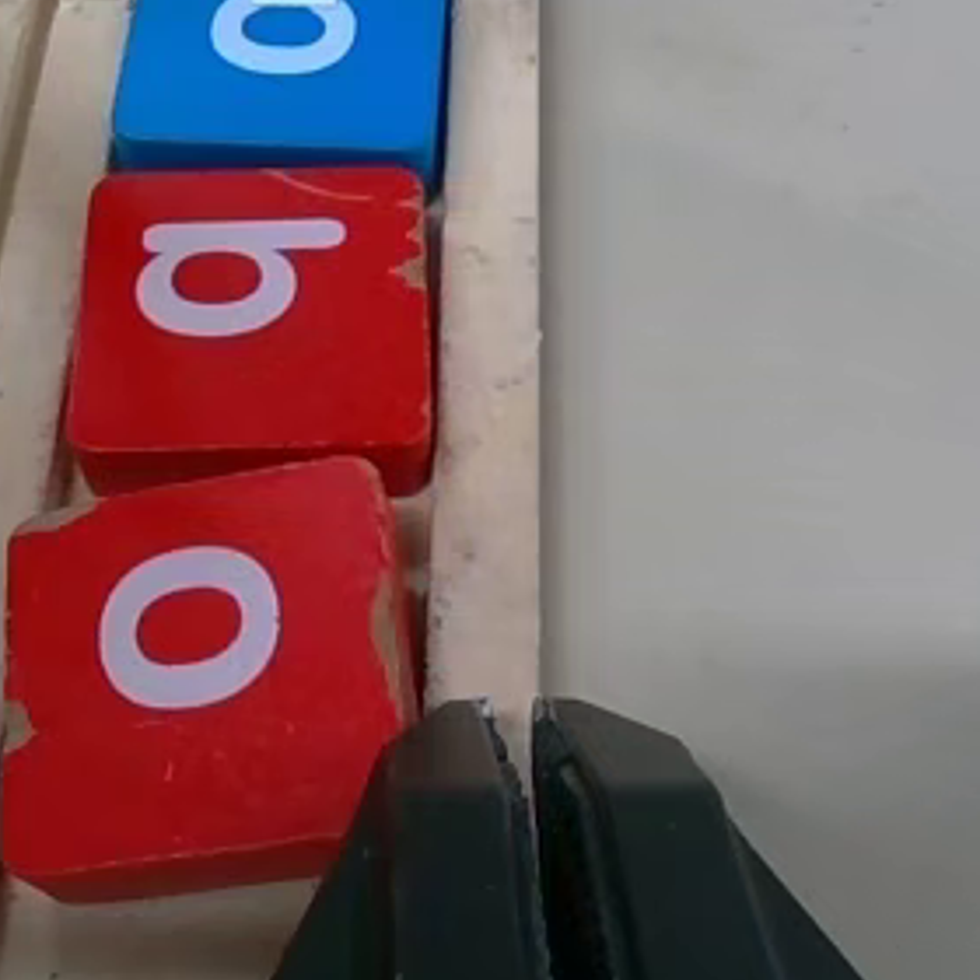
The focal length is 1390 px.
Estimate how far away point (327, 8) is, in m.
0.138
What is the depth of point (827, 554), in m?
0.123
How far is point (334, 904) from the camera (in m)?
0.077
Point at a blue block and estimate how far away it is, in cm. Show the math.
Location: (281, 47)
Opposite edges: (131, 41), (442, 55)
Span in pixels = sqrt((442 - 131)^2 + (55 - 41)^2) = 311 px
True span ≈ 3.1 cm
Depth = focal length * true span / span in pixels = 1390 * 3.1 / 311 = 13.9 cm
